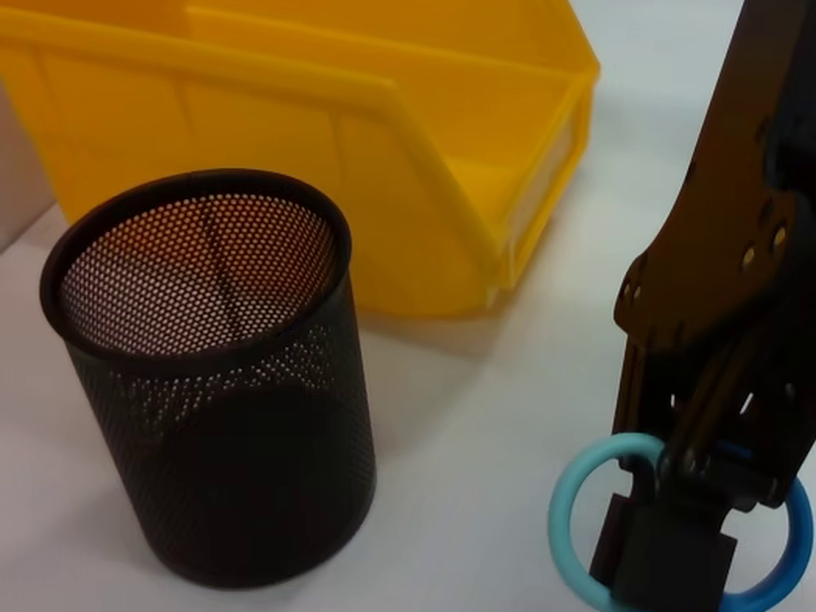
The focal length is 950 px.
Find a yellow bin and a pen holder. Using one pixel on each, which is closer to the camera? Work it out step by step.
Yellow bin: at (393, 58), depth ~ 44.8 cm
Pen holder: at (198, 299), depth ~ 30.8 cm
Comparison: 30.8 < 44.8
Answer: pen holder
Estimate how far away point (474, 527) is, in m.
0.32
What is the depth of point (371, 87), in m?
0.30
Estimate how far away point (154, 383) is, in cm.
23.8
